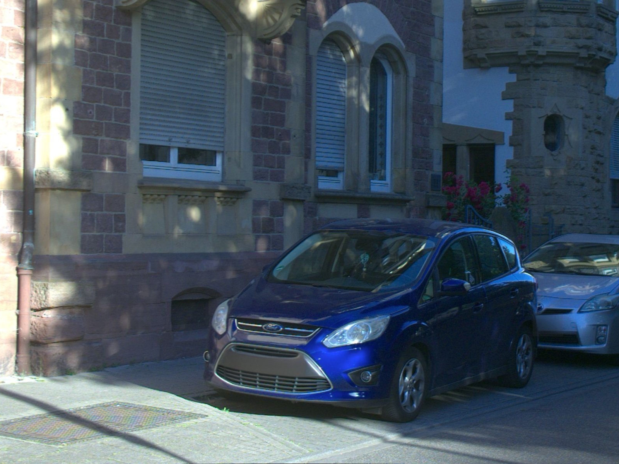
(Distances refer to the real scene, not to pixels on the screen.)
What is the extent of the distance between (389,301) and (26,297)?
3420 mm

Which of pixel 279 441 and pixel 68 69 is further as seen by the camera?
pixel 68 69

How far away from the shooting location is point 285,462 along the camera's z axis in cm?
922

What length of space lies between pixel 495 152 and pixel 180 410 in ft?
49.2

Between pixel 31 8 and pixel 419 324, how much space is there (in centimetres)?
467

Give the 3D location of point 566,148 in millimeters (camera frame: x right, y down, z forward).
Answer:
(4749, -1538, 24617)

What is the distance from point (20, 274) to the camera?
39.4 feet

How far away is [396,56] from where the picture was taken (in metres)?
18.3

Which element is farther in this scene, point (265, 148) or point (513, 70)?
point (513, 70)

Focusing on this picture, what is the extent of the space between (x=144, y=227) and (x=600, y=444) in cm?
513

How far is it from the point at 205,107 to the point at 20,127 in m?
2.74

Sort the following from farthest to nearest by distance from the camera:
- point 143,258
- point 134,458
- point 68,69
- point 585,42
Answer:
point 585,42, point 143,258, point 68,69, point 134,458

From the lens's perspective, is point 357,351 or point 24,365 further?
point 24,365

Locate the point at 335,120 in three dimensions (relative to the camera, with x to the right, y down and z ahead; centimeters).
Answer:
(34, -144, 1716)

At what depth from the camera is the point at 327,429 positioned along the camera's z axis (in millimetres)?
10740

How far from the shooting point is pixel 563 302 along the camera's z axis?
15021mm

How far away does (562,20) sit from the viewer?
23.9 m

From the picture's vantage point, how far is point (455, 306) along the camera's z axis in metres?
11.3

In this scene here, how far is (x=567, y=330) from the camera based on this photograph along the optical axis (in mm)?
14751

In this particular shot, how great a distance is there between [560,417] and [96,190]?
4.78 metres

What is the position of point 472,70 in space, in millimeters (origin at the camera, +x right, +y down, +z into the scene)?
(3071, -3029, 24993)

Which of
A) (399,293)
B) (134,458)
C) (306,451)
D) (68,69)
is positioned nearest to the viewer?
(134,458)

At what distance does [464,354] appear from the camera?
1145 centimetres
